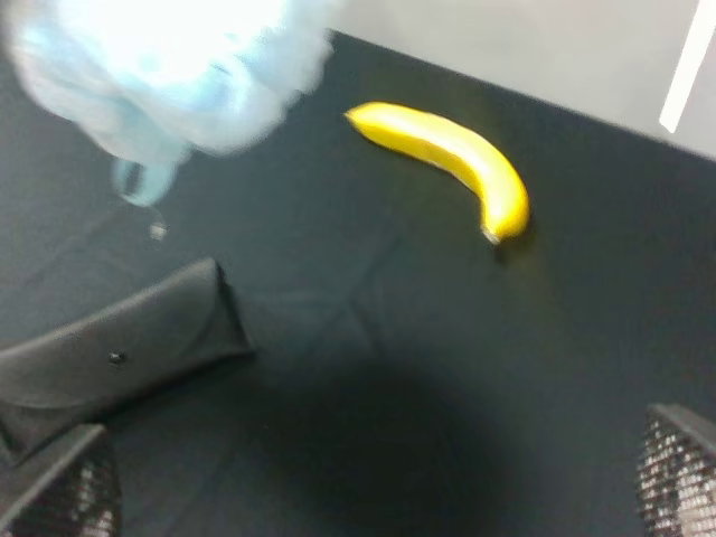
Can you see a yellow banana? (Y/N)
Y
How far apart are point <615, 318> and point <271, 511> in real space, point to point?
Roughly 25.5 centimetres.
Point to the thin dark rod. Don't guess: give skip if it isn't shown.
skip
